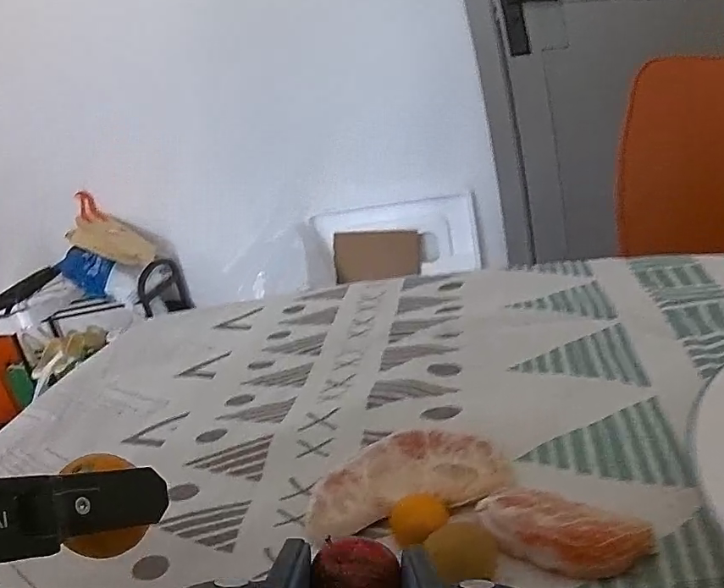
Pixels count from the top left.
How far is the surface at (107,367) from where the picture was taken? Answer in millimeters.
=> roughly 493mm
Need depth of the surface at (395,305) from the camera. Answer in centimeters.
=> roughly 47.2cm
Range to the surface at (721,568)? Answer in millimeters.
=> roughly 179mm
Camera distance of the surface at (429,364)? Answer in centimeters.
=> roughly 36.4cm
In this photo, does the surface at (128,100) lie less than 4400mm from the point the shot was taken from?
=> yes
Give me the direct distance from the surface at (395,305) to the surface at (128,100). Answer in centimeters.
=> roughly 162.4cm
